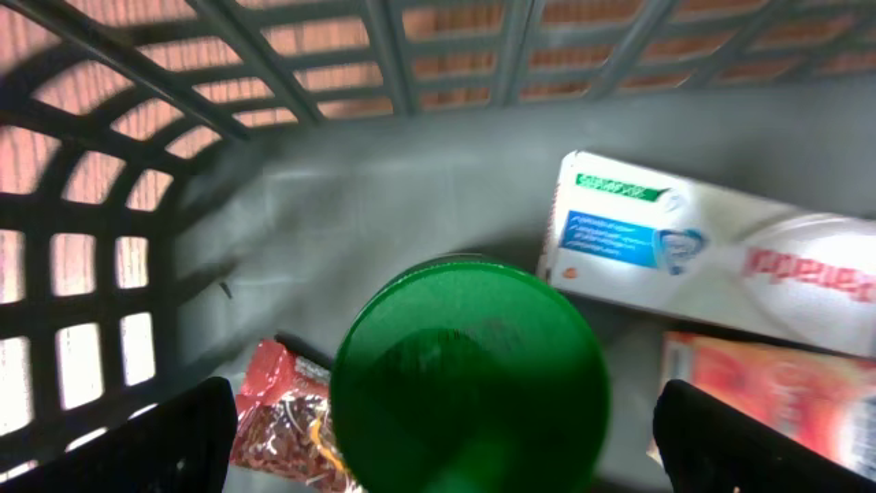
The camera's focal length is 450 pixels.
fingertip-nearest of the green-lidded jar located at x=470, y=377, the box located at x=671, y=245: the green-lidded jar
